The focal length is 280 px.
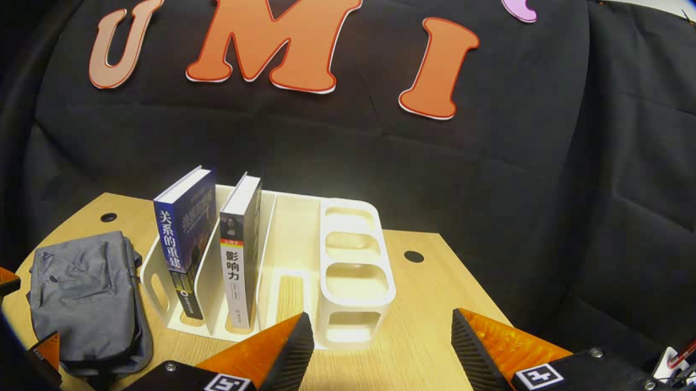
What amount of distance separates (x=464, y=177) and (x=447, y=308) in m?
0.427

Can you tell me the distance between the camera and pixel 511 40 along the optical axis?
0.521m

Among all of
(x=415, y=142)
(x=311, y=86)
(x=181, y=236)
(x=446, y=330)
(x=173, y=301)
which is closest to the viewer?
(x=181, y=236)

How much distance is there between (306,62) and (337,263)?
0.469 metres

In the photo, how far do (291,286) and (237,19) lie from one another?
661 mm

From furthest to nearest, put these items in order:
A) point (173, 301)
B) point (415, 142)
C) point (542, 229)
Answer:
point (542, 229)
point (415, 142)
point (173, 301)

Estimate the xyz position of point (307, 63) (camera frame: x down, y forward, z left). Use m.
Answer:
(-0.325, 0.523, 0.093)

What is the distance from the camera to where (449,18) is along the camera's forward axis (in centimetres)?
48.6

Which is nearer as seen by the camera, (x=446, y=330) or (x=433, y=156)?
(x=446, y=330)

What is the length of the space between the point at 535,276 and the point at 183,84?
128.6 centimetres

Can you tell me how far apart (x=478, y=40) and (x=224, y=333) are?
2.901 ft

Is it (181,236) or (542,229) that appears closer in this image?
(181,236)

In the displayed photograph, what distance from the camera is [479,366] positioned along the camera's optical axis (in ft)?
0.266

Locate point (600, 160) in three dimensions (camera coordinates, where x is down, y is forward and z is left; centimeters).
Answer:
(-13.8, 57.8, -81.1)

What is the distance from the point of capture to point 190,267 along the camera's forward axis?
1.055ft

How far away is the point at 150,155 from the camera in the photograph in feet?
1.953

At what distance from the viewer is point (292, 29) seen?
1.553 feet

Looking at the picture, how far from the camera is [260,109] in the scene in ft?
1.874

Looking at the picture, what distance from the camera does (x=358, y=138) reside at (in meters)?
0.642

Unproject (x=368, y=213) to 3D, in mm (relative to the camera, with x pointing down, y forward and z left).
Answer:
(35, 471, -36)

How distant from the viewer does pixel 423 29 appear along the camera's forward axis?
50.3cm

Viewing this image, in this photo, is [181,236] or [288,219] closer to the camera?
[181,236]

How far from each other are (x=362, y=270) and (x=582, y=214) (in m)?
0.785
